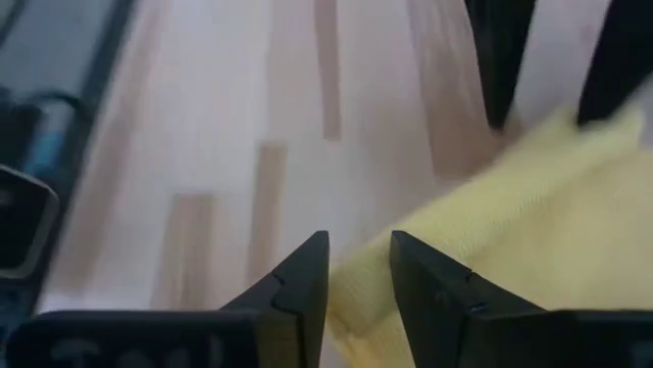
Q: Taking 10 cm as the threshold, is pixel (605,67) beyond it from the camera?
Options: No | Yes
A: Yes
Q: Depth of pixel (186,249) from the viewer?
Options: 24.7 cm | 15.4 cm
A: 15.4 cm
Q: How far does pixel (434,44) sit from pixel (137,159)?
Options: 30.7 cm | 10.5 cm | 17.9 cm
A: 17.9 cm
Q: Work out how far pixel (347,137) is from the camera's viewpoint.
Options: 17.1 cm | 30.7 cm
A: 17.1 cm
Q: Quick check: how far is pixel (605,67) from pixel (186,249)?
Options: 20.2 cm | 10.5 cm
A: 20.2 cm
